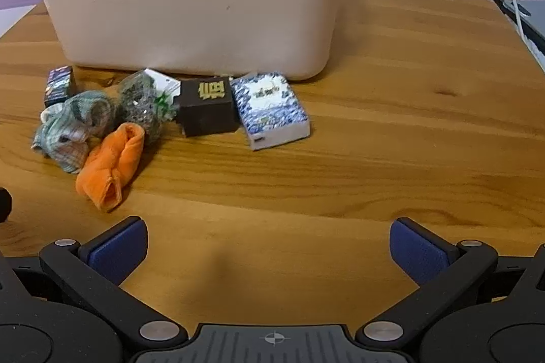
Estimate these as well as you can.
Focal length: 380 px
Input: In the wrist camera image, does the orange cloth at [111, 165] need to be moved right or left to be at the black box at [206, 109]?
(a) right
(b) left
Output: a
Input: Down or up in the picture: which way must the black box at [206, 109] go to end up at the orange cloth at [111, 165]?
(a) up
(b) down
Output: b
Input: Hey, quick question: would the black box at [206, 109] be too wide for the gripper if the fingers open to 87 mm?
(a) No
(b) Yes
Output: a
